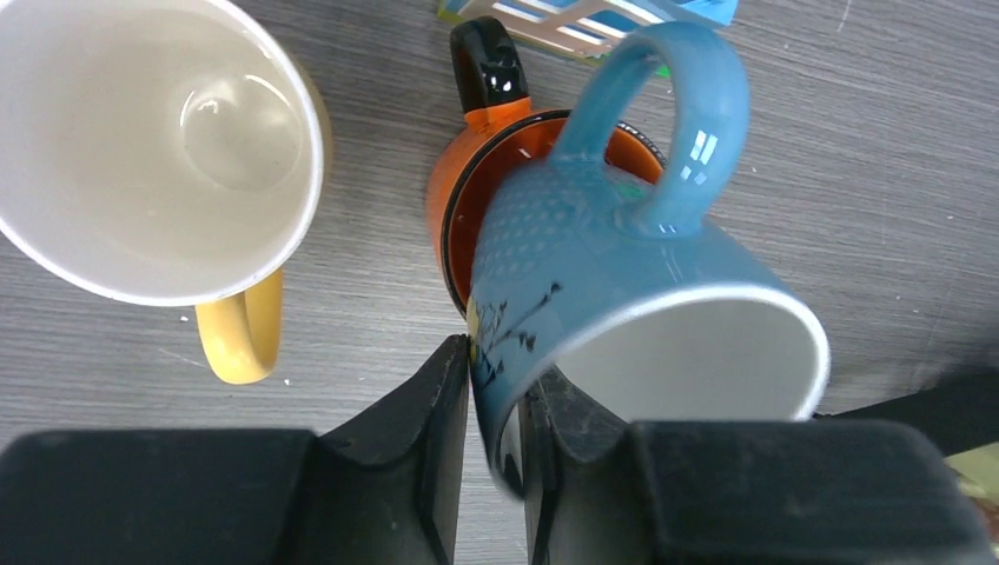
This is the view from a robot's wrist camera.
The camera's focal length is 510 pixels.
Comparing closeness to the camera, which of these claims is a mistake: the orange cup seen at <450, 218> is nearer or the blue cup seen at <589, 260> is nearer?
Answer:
The orange cup is nearer
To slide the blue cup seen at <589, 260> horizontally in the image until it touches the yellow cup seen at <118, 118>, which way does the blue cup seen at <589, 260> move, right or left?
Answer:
Left
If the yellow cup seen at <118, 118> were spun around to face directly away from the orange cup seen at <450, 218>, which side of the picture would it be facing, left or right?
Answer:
Left
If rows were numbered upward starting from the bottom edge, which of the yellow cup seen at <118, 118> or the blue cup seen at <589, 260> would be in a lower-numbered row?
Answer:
The blue cup
